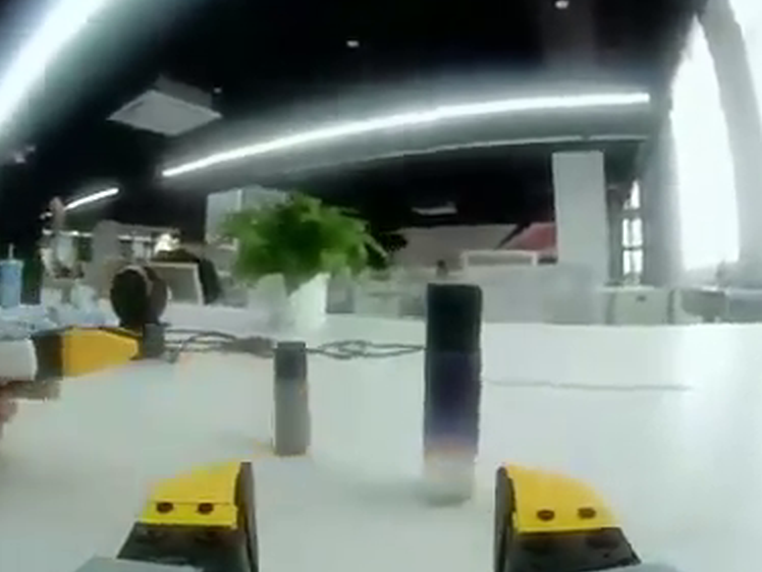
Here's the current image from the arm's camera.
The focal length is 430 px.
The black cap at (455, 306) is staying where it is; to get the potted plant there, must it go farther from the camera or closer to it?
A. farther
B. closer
B.
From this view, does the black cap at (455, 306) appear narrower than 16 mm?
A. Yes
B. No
B.
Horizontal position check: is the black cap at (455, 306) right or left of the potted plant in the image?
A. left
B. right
B.
